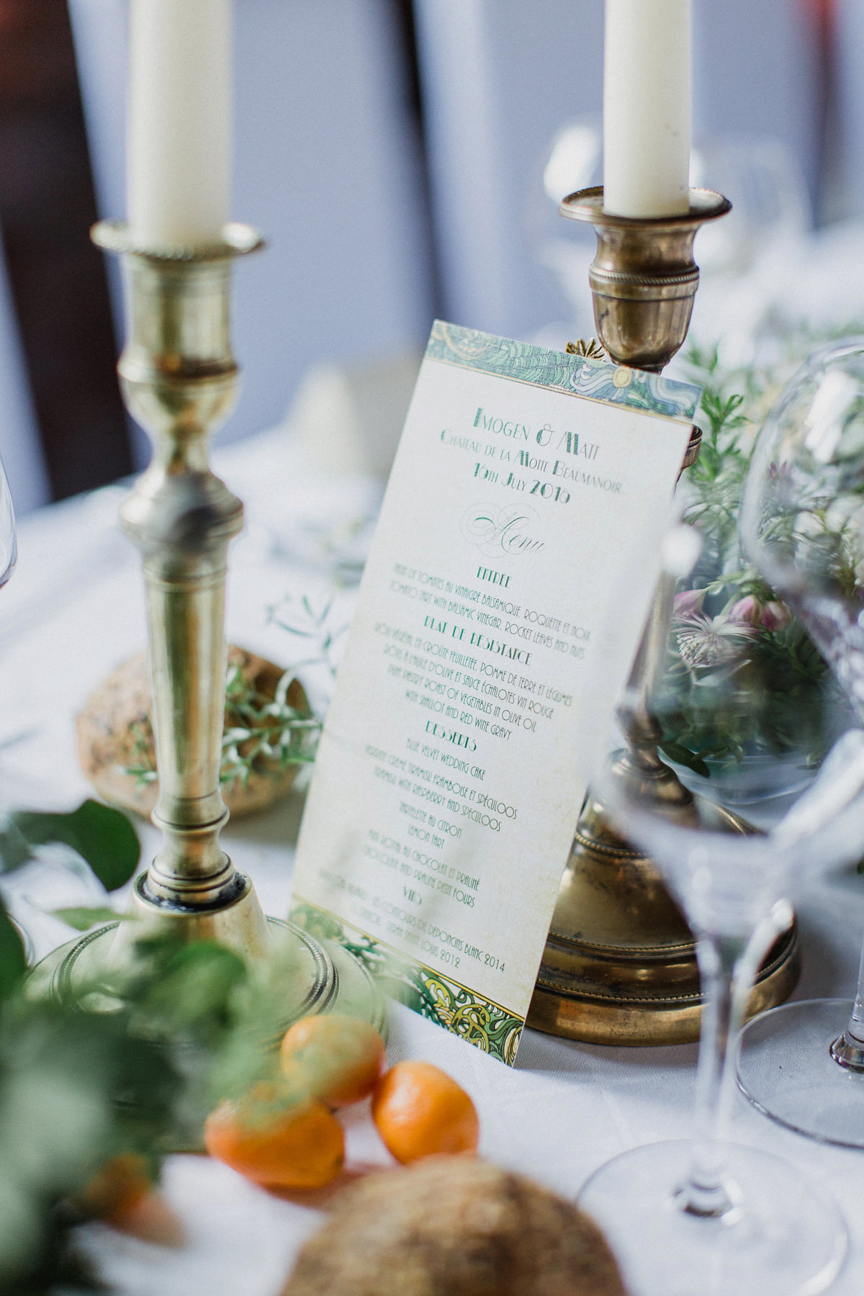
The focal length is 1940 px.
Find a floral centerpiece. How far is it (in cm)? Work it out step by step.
Location: (737, 615)
Endpoints: (714, 350), (745, 801)
Span in pixels = √((745 − 714)² + (801 − 350)²) = 452 px
Real span ≈ 13.4 cm
Distance from the camera = focal length × real span / span in pixels = 1940 × 13.4 / 452 = 57.5 cm
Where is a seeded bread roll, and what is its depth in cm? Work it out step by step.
Location: (135, 745)
Endpoints: (78, 738), (306, 709)
Span in pixels = √((306 − 78)² + (738 − 709)²) = 230 px
Real span ≈ 8.3 cm
Distance from the camera = focal length × real span / span in pixels = 1940 × 8.3 / 230 = 70.0 cm
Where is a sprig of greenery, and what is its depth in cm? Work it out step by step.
Location: (248, 732)
Endpoints: (126, 766), (315, 717)
Span in pixels = √((315 − 126)² + (766 − 717)²) = 195 px
Real span ≈ 7.0 cm
Distance from the camera = focal length × real span / span in pixels = 1940 × 7.0 / 195 = 69.6 cm
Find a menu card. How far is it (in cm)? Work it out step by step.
Location: (483, 669)
Endpoints: (406, 1001), (561, 353)
Span in pixels = √((561 − 406)² + (1001 − 353)²) = 666 px
Real span ≈ 20.4 cm
Distance from the camera = focal length × real span / span in pixels = 1940 × 20.4 / 666 = 59.4 cm
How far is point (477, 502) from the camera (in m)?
0.600
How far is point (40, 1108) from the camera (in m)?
0.474
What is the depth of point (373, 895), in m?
0.618
